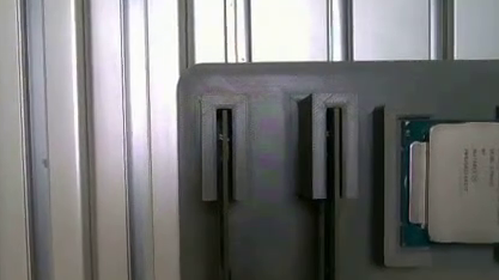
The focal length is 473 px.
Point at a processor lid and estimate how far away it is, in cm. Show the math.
Pixel: (481, 181)
Edge pixels: (481, 122), (481, 243)
Apparent size = 243 - 122 = 121 px
True size: about 4.2 cm
Distance from the camera = focal length * true size / apparent size = 473 * 4.2 / 121 = 16.4 cm
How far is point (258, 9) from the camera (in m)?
0.18
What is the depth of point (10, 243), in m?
0.19
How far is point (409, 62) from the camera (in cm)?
17.6
